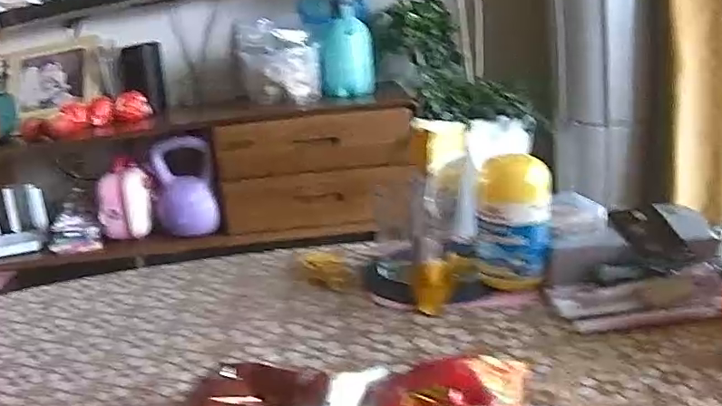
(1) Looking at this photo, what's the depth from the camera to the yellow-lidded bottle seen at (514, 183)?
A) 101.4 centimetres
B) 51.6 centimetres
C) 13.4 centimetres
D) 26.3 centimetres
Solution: B) 51.6 centimetres
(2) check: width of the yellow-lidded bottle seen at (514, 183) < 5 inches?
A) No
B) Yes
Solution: B) Yes
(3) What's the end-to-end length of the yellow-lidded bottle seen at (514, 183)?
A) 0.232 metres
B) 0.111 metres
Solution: B) 0.111 metres
